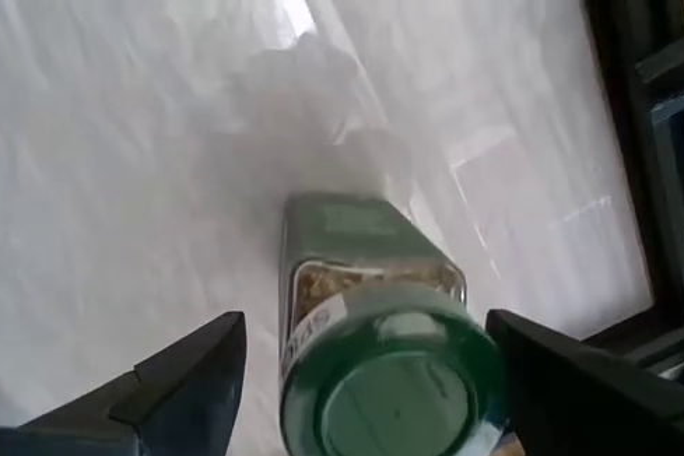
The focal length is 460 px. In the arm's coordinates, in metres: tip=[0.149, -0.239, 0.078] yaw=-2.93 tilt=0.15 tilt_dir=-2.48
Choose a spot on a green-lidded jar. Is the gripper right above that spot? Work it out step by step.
Green-lidded jar: pixel (385, 378)
Spot straight below the gripper: (369, 330)
Gap right in the image ≈ -0.005 m, after correcting for the viewing angle (in raw pixels, the point is right of the landing spot)
Gap up in the image ≈ 0.006 m, after correcting for the viewing angle (in raw pixels, the point is below the landing spot)
Image right, in the arm's axes = (cos(yaw), sin(yaw)) = (cos(-2.93), sin(-2.93)) = (-0.978, -0.210)
Image up, in the arm's axes = (-sin(yaw), cos(yaw)) = (0.210, -0.978)
Move = gap right × image right + gap up × image up = -0.005 × (-0.978, -0.210) + 0.006 × (0.210, -0.978) = (0.006, -0.005) m
Goal = tip + move = (0.149, -0.239) + (0.006, -0.005) = (0.155, -0.244) m
Distance to move = √(0.006² + (-0.005)²) = 0.008 m
Lined up (within 0.02 m)? 0.008 < 0.02, so yes
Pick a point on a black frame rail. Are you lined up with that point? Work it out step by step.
Black frame rail: pixel (670, 56)
Spot straight below the gripper: (369, 330)
Gap right in the image ≈ 0.116 m
Gap up in the image ≈ 0.069 m
Image right, in the arm's axes = (cos(yaw), sin(yaw)) = (cos(-2.93), sin(-2.93)) = (-0.978, -0.210)
Image up, in the arm's axes = (-sin(yaw), cos(yaw)) = (0.210, -0.978)
Move = gap right × image right + gap up × image up = 0.116 × (-0.978, -0.210) + 0.069 × (0.210, -0.978) = (-0.099, -0.092) m
Goal = tip + move = (0.149, -0.239) + (-0.099, -0.092) = (0.050, -0.331) m
Distance to move = √((-0.099)² + (-0.092)²) = 0.135 m
Lined up (within 0.02 m)? 0.135 ≥ 0.02, so no
